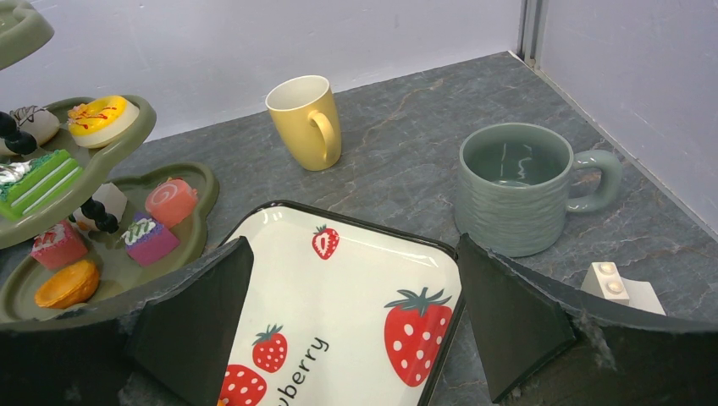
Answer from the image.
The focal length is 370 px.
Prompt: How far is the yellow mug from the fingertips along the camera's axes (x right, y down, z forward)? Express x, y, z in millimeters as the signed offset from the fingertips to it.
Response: (-42, -99, 285)

